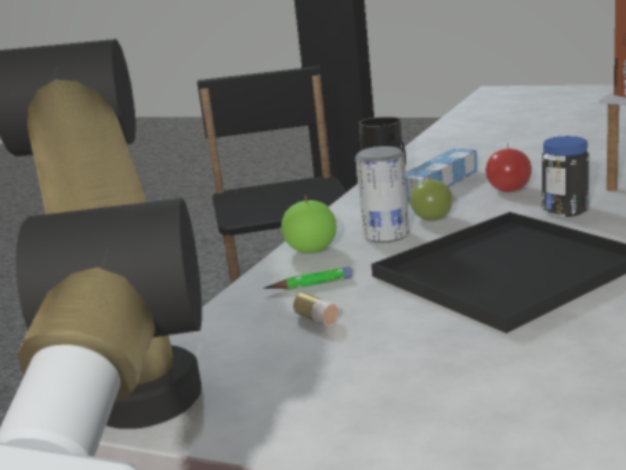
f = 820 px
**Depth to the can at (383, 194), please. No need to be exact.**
1.10 m

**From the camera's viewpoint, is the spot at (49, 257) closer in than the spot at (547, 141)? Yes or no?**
yes

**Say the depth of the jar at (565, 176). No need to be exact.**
1.12 m

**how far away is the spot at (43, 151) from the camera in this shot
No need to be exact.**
0.55 m

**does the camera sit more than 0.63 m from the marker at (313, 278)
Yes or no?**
yes

